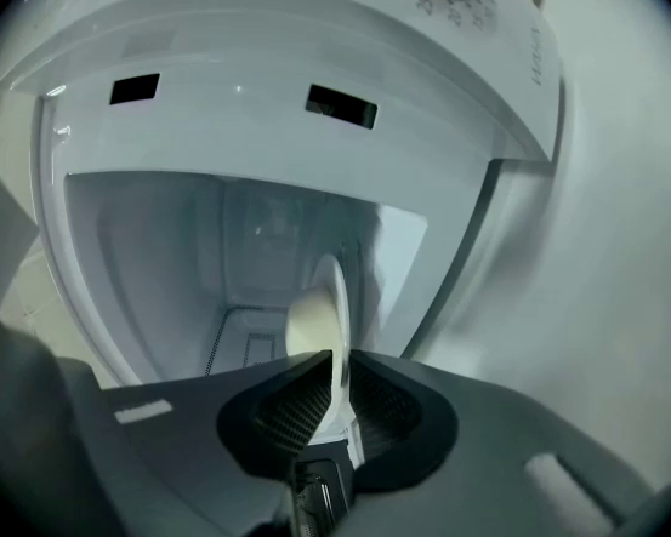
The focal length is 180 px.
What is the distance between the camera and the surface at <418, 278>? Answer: 0.10 m
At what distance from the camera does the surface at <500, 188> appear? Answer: 0.08 m
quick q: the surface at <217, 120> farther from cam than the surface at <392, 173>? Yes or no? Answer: no
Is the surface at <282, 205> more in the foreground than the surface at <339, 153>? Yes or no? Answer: no
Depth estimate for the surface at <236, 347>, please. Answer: 0.31 m
